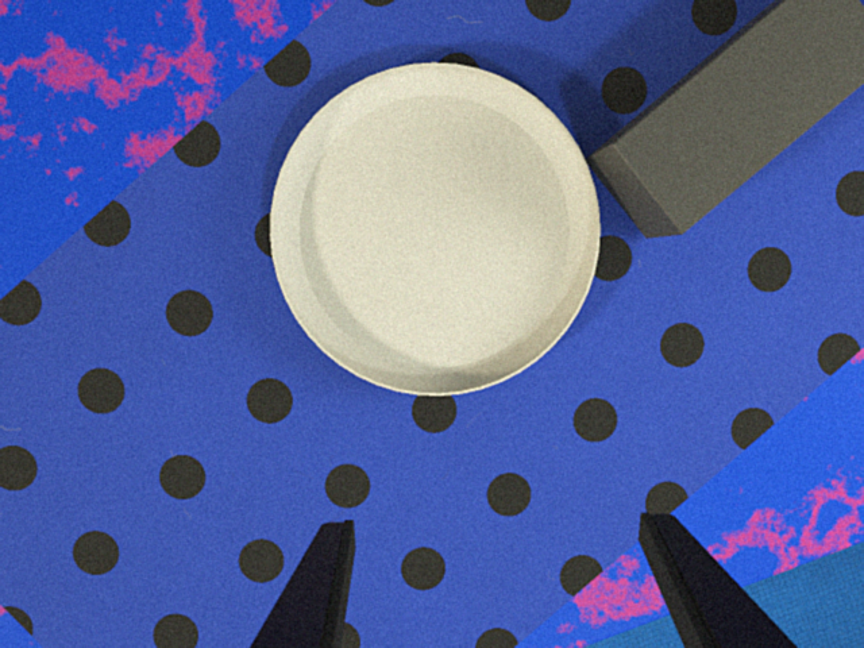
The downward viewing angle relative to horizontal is 85 degrees.
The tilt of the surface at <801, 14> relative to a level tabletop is 0 degrees.
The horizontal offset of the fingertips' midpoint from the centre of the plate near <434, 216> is 6.4 cm.
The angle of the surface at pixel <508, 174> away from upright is 90 degrees.
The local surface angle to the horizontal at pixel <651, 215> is 90 degrees.
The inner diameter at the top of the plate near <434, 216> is 15.6 cm.
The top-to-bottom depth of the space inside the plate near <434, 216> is 1.3 cm.
